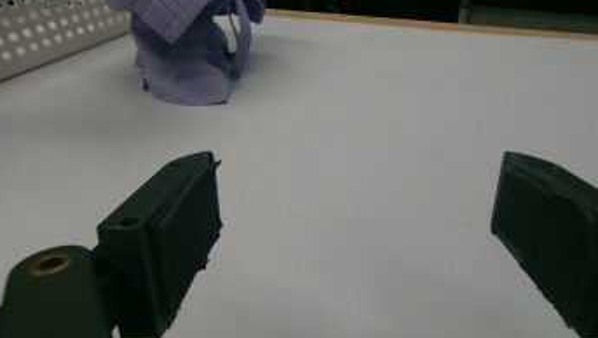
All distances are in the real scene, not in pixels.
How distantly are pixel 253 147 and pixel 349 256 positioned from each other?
0.396ft

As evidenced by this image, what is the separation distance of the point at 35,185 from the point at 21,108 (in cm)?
14.0

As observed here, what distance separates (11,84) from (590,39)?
629 mm

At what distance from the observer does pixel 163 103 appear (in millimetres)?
345

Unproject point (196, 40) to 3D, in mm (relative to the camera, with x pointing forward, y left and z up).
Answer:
(338, 90, 113)

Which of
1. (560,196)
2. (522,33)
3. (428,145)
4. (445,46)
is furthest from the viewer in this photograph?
(522,33)

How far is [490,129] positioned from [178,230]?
25.6cm

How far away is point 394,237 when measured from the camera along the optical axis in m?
0.196

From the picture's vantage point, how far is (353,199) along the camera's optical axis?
0.733 feet

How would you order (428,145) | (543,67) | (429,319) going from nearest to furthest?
(429,319) < (428,145) < (543,67)

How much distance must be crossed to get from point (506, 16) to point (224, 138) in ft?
4.534

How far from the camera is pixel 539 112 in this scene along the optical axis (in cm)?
28.0

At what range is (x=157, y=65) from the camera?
1.107 feet

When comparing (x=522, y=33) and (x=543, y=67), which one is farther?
(x=522, y=33)

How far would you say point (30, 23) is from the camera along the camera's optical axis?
425mm

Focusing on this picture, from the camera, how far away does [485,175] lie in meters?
0.228

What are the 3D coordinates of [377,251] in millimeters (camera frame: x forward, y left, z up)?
(191, -40, -42)

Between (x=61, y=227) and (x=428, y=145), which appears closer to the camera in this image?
(x=61, y=227)

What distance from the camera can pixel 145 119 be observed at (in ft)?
1.071

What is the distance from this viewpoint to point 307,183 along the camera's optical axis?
0.239 metres

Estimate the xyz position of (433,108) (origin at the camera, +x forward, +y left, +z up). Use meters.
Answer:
(0.298, -0.109, 0.049)

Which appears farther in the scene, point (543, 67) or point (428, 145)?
point (543, 67)

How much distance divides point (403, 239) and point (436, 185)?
49 mm
